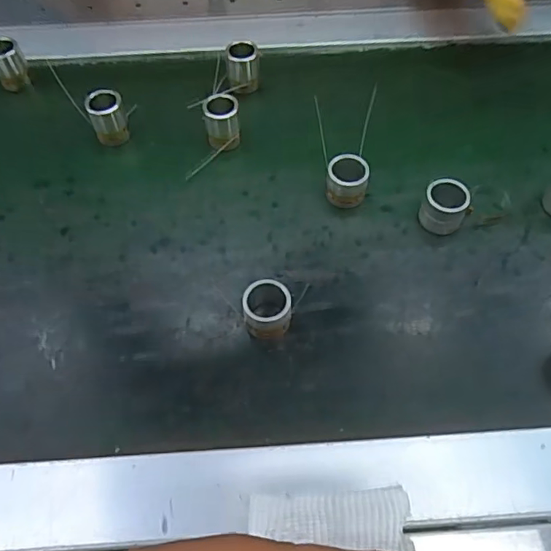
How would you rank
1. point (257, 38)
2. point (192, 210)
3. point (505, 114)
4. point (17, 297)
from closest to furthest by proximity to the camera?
1. point (17, 297)
2. point (192, 210)
3. point (505, 114)
4. point (257, 38)

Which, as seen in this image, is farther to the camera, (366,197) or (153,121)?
(153,121)

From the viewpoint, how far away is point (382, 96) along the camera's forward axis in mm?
370

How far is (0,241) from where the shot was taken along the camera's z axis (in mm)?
322

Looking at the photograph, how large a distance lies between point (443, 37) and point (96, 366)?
35.7 cm

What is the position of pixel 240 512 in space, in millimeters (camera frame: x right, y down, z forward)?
(-15, 104, 231)

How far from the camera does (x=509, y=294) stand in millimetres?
292

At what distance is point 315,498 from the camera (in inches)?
9.10

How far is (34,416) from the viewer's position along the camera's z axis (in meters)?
0.267

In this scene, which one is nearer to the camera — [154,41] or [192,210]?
[192,210]

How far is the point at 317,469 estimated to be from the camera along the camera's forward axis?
0.783 feet

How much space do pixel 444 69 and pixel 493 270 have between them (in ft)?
0.578

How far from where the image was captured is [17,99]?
1.286 ft

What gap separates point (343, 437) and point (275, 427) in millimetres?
34

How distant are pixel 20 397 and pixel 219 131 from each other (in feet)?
0.652

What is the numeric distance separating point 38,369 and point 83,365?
0.023 m

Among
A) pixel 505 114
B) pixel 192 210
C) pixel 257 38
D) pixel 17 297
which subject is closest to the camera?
pixel 17 297

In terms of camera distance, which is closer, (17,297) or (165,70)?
(17,297)

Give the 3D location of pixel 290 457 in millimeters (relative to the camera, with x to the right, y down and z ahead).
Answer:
(7, 84, 244)

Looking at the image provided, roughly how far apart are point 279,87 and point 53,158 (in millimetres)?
166

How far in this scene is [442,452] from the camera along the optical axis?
0.244 meters

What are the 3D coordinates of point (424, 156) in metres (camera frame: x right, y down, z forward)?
(0.099, -0.079, 0.348)

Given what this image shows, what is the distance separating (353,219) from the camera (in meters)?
0.325
